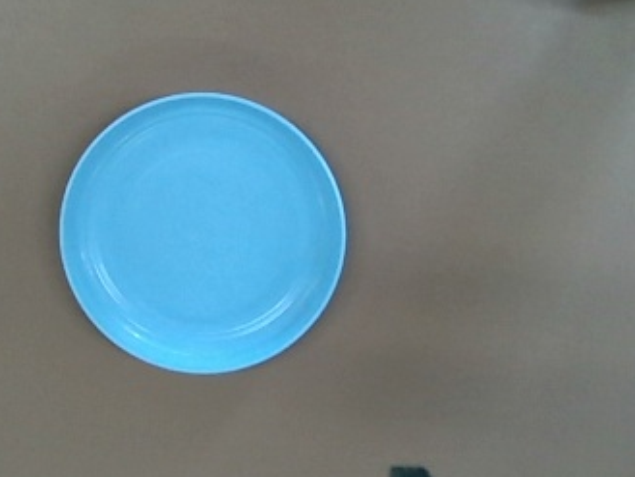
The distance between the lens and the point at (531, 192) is 21.8 inches.
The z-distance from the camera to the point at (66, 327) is 21.3 inches.
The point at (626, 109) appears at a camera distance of 21.5 inches.
